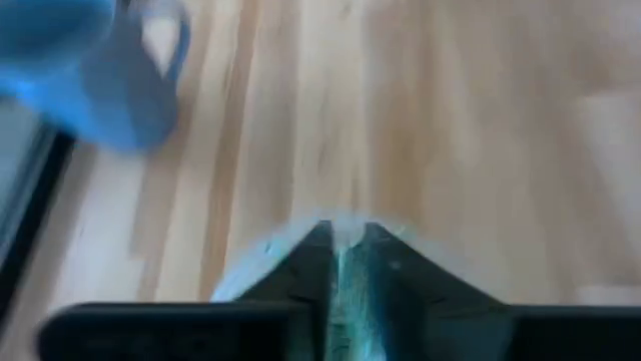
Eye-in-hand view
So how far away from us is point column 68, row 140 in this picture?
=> 10.7 in
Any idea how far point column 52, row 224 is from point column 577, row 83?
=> 17.2 in
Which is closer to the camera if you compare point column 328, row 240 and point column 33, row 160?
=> point column 328, row 240
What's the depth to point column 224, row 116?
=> 10.9 in
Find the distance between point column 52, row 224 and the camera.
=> 9.5 in
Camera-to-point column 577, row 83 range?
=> 10.8 in
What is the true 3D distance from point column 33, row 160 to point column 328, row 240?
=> 11.1 in
